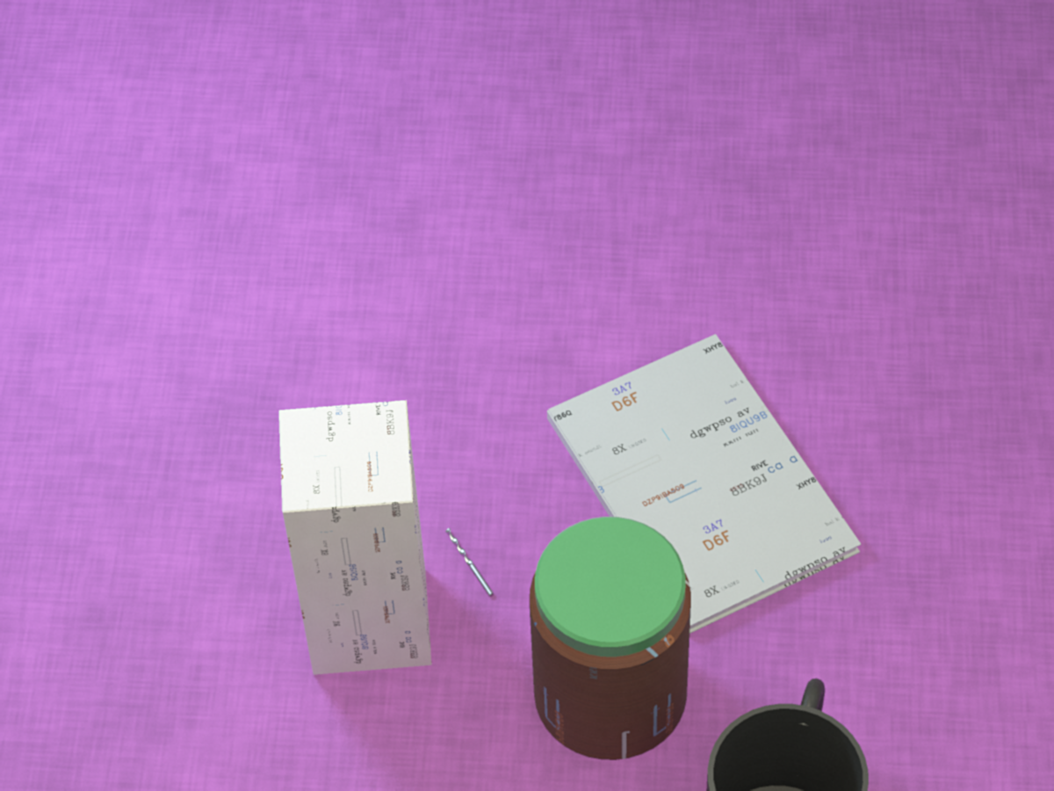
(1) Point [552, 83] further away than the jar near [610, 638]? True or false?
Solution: true
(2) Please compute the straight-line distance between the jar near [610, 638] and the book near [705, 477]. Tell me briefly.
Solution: Close to 0.23 metres.
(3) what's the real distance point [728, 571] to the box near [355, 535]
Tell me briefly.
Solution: That's roughly 0.26 metres.
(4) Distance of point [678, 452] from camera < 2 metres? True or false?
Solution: true
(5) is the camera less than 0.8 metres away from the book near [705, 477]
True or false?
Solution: false
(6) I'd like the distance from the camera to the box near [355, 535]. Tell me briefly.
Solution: About 1.52 metres.
